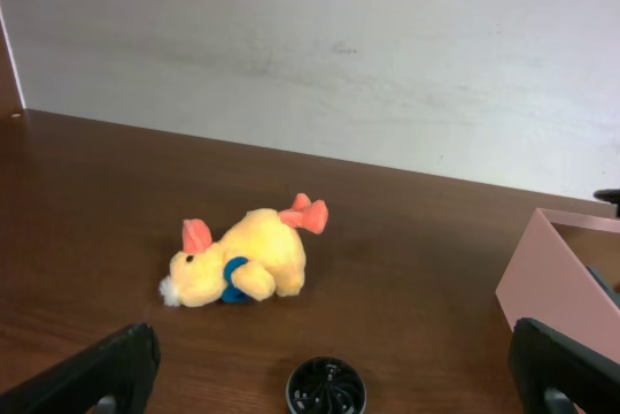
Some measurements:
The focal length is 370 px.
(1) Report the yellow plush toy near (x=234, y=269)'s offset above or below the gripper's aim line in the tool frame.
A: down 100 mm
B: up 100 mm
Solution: A
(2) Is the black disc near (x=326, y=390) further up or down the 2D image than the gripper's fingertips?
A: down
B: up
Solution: A
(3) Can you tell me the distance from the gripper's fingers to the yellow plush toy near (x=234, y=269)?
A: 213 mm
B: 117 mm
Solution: A
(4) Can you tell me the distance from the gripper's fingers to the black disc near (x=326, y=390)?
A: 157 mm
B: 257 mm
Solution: A
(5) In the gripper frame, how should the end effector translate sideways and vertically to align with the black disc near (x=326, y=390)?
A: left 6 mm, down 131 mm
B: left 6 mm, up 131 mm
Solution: A
